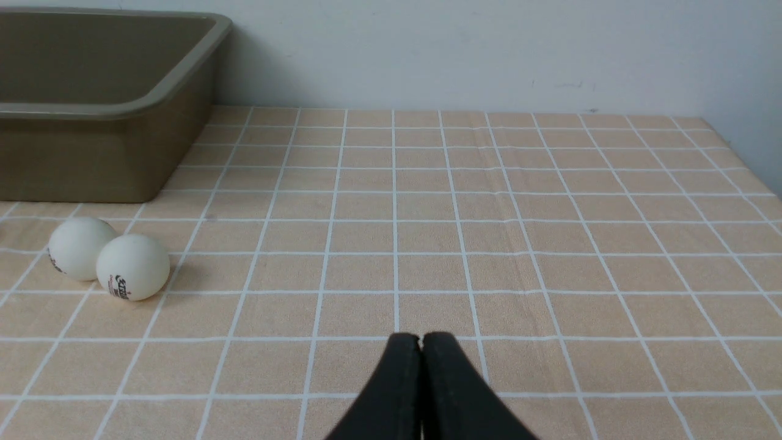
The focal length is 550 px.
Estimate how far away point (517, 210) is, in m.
0.43
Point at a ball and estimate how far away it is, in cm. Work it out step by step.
Position in the image: (134, 266)
Endpoints: (122, 298), (143, 235)
Size in the image = √((143 - 122)² + (298 - 235)²) = 66 px
True size ≈ 3.8 cm
Depth = focal length · true size / size in the image = 550 · 3.8 / 66 = 31.7 cm
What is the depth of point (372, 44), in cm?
53.9
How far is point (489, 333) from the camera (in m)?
0.33
